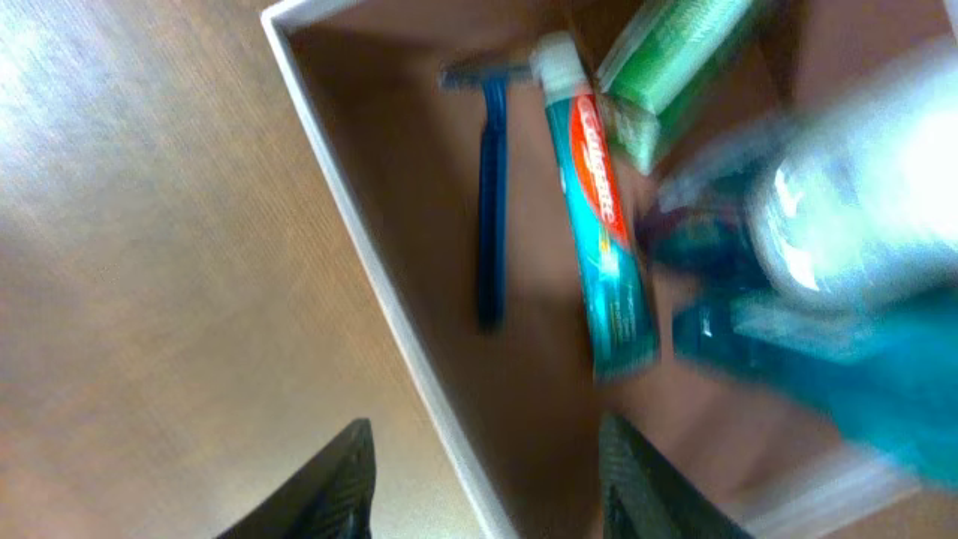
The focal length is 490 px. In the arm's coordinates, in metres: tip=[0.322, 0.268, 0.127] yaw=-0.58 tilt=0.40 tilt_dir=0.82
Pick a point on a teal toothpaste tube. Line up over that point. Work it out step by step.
Teal toothpaste tube: at (617, 313)
Where the gripper would land: (454, 334)
Offset right in the image ≈ 0.074 m
Offset up in the image ≈ 0.010 m
Image right, in the arm's axes = (cos(yaw), sin(yaw)) = (cos(-0.58), sin(-0.58)) = (0.836, -0.548)
Image up, in the arm's axes = (-sin(yaw), cos(yaw)) = (0.548, 0.836)
Move = offset right · image right + offset up · image up = 0.074 · (0.836, -0.548) + 0.010 · (0.548, 0.836) = (0.067, -0.032) m
Goal = tip + move = (0.322, 0.268) + (0.067, -0.032) = (0.389, 0.236) m
Distance to move = √(0.067² + (-0.032)²) = 0.074 m
Already lined up (within 0.02 m)? 0.074 ≥ 0.02, so no
